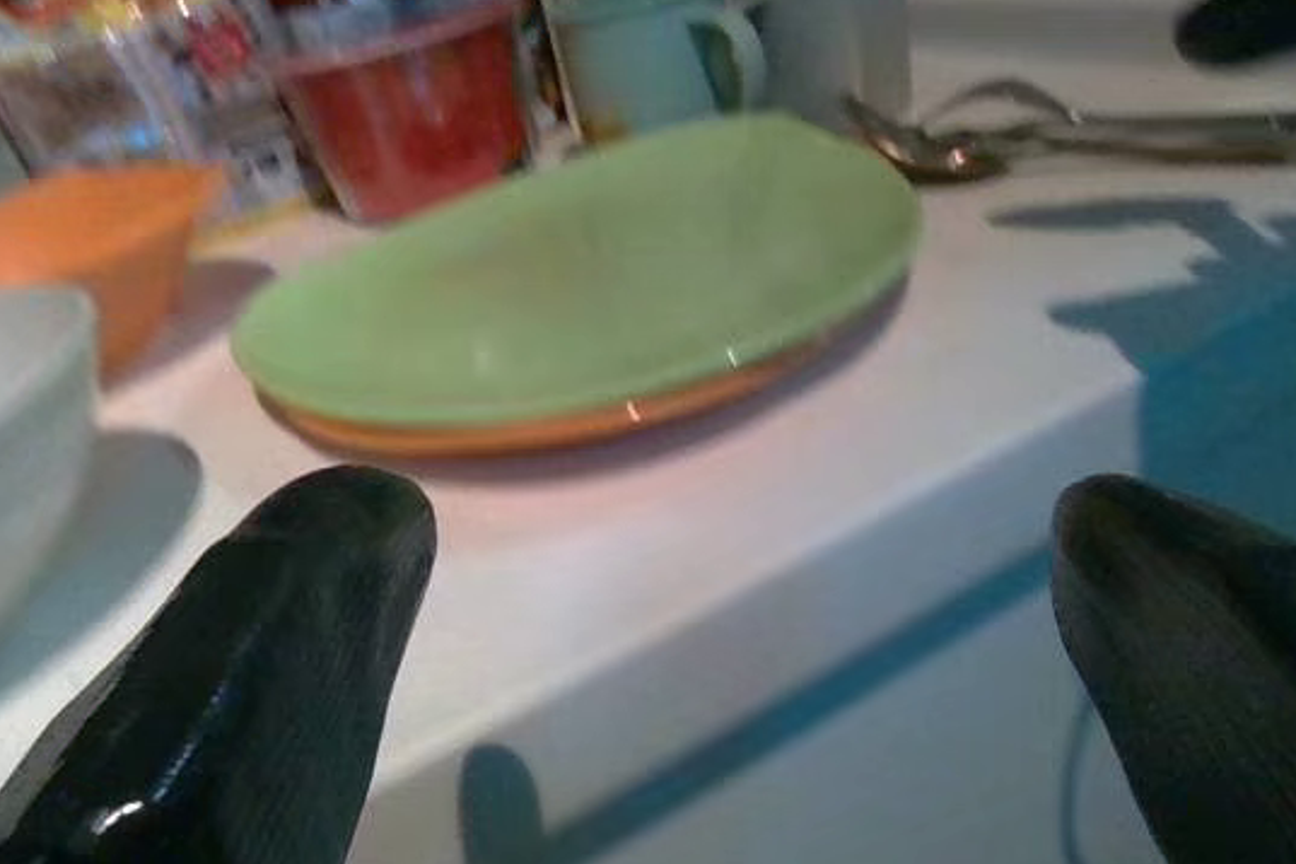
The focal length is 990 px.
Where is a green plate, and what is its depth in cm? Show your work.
Pixel: (553, 327)
Edge pixels: (263, 392), (903, 183)
Apparent span = √((903 − 263)² + (392 − 183)²) = 673 px
Actual span ≈ 20.5 cm
Distance from the camera = focal length × actual span / apparent span = 990 × 20.5 / 673 = 30.2 cm
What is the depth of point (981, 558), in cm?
22.7
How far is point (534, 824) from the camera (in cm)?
19.6
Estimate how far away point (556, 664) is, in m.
0.189
